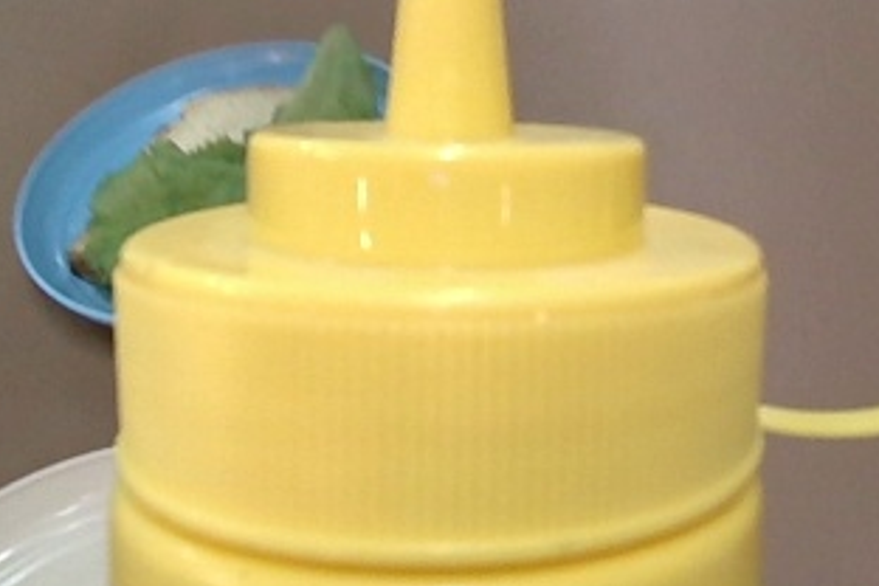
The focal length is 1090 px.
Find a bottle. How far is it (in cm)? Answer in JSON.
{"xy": [435, 480], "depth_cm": 7.7}
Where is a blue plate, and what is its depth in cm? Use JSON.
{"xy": [66, 226], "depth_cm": 50.8}
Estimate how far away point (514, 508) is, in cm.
8.0
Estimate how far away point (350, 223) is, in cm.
8.2
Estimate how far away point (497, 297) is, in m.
0.077
